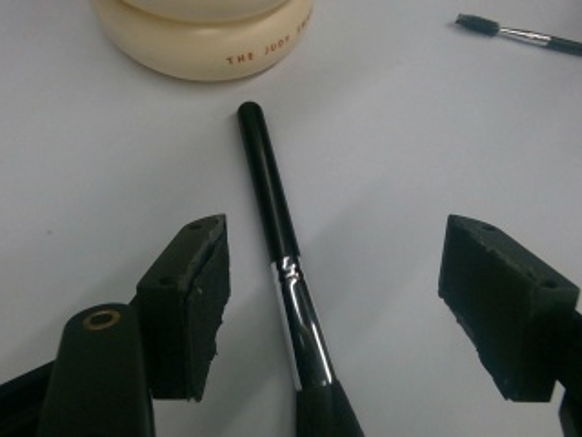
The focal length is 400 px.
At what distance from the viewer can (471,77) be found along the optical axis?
209 mm

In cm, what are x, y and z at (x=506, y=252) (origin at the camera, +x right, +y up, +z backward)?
(4.4, -0.7, -7.9)

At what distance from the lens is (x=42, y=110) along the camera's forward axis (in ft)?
0.567

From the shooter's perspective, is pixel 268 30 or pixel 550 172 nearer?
pixel 268 30

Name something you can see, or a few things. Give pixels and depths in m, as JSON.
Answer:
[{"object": "holder", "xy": [202, 42], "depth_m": 0.161}]

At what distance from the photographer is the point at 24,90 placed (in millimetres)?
175

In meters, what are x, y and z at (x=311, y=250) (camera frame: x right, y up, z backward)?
(0.009, -0.013, -0.162)

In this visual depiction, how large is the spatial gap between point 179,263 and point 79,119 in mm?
129

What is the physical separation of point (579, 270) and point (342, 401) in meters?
0.126

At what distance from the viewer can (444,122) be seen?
0.641 feet

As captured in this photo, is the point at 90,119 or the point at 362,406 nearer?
the point at 362,406

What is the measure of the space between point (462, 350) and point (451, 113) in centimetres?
11.5

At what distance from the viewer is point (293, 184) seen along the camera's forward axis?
6.79 inches

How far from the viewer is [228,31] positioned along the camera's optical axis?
0.159 meters

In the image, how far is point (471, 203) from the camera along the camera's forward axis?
0.180m

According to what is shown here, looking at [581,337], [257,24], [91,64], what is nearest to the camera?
[581,337]

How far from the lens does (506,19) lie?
23.0 cm

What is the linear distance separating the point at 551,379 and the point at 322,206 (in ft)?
0.363
